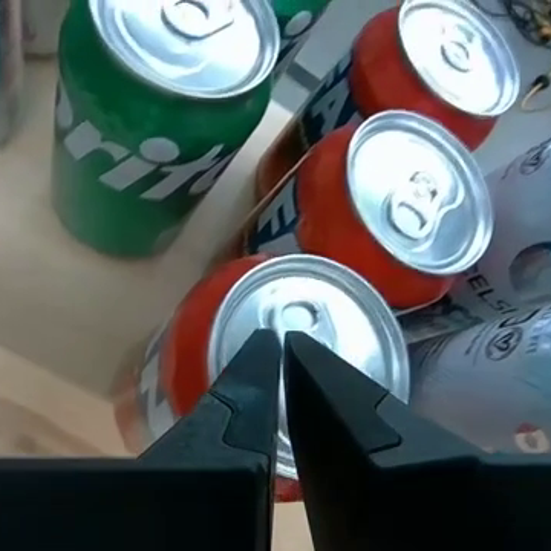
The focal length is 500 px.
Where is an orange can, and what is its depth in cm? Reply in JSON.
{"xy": [380, 205], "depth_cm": 14.4}
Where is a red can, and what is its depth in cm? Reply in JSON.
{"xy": [427, 66], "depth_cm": 17.2}
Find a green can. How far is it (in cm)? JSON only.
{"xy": [166, 60], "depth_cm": 13.0}
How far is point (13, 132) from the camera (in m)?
0.228
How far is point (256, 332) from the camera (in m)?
0.102
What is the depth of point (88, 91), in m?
0.136
